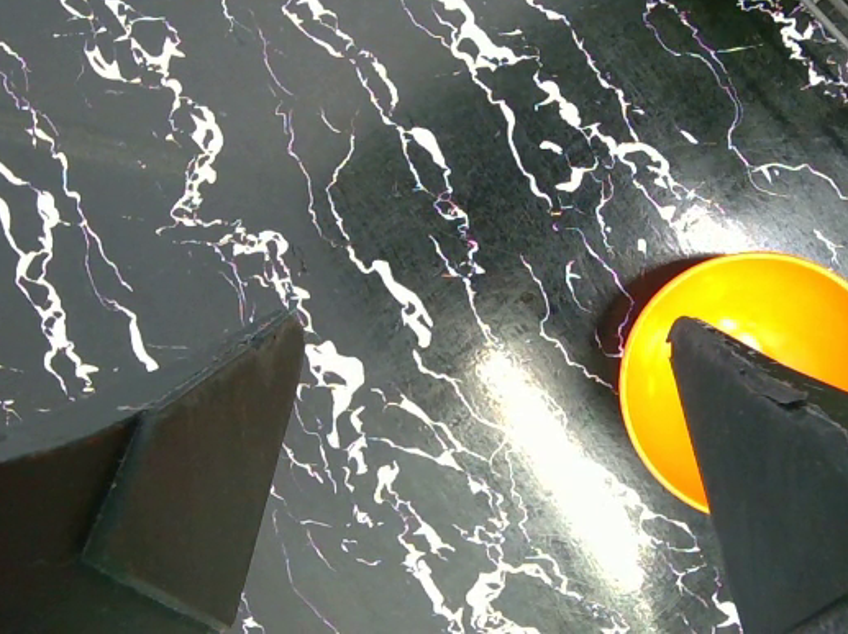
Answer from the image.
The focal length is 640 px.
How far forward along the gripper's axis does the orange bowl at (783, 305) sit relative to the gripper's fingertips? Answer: 0.085 metres more.
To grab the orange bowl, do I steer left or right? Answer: Pretty sure it's right.
